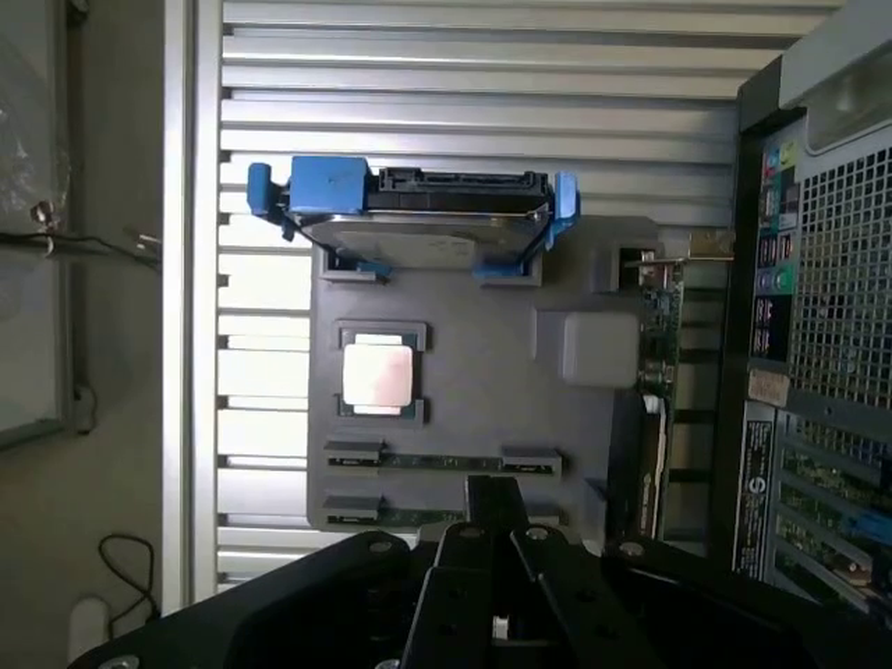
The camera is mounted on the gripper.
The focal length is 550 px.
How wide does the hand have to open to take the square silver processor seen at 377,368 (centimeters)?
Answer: 4.2 centimeters
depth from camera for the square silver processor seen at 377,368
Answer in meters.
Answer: 0.334 meters
